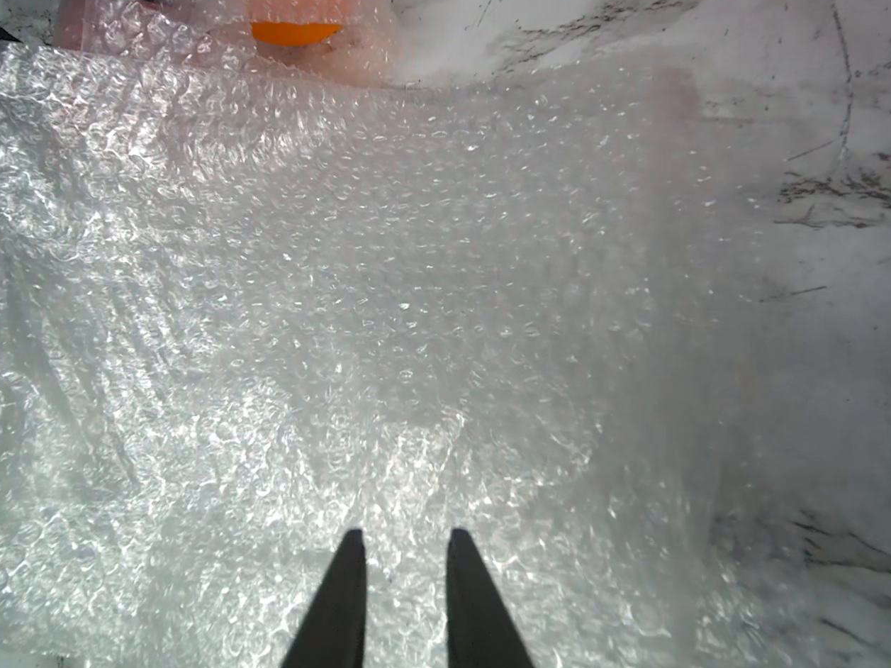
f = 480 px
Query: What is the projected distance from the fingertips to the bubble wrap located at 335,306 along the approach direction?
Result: 12 centimetres in the pointing direction.
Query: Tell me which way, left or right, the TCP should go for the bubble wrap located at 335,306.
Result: Easy: left.
